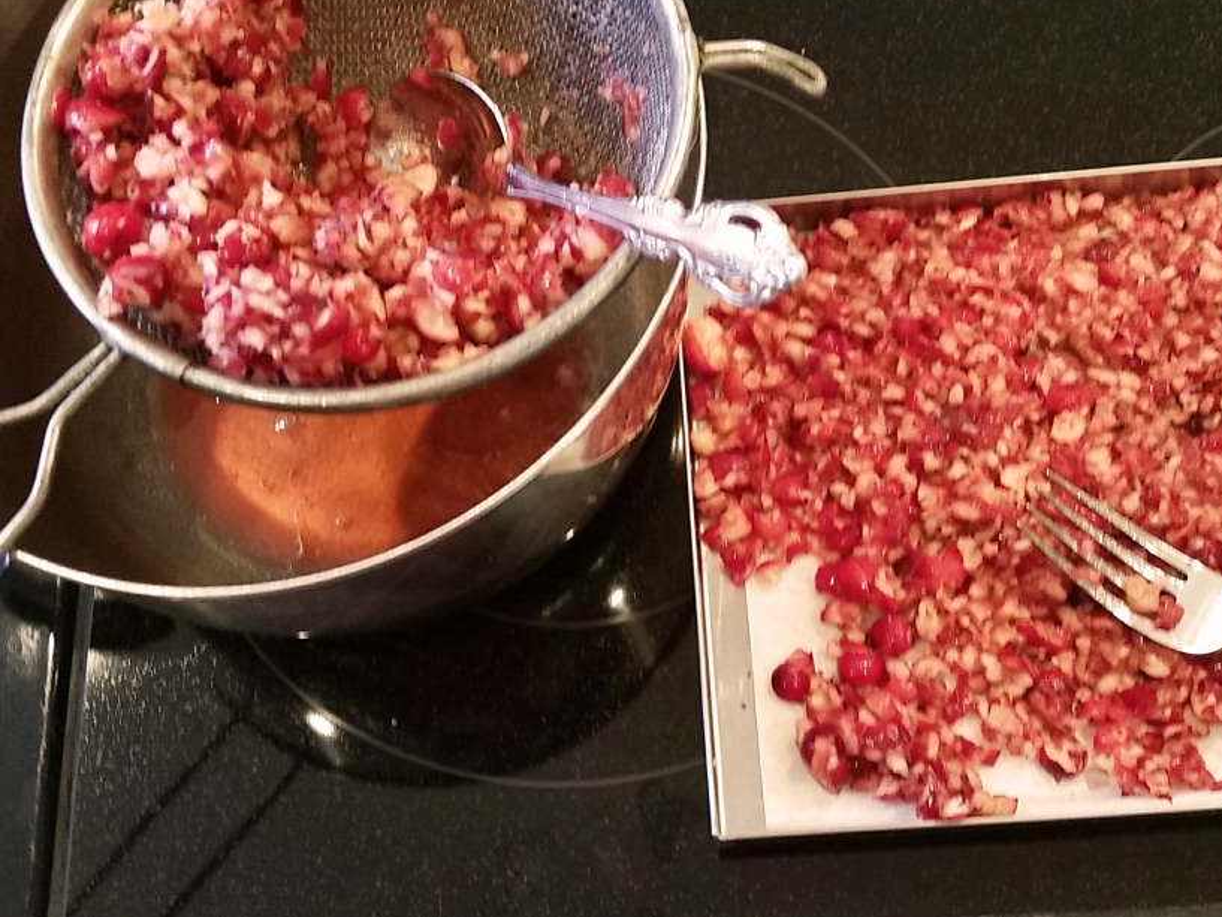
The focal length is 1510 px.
Is it the case that the spoon handle at (x=690, y=234) lies farther from the camera than the spot at (x=904, y=376)?
Options: No | Yes
Answer: No
Let me check the distance from the spot at (x=904, y=376) to the spoon handle at (x=690, y=234).
Options: 0.19 m | 0.11 m | 0.04 m | 0.07 m
Answer: 0.19 m
From the spot at (x=117, y=687), how far is the spot at (x=1056, y=747)?
Options: 1.80 m | 0.38 m | 0.83 m | 0.18 m
Answer: 0.38 m
The spot at (x=1056, y=747) is how far from the camera?
Options: 0.59 m | 1.00 m
Answer: 0.59 m
How far away does the spot at (x=791, y=569) sit from the point where this was shot?
Options: 0.62 m | 0.42 m
Answer: 0.62 m
Depth estimate for the spot at (x=117, y=687), please.
Options: 0.40 m | 0.26 m | 0.95 m | 0.62 m
Answer: 0.62 m
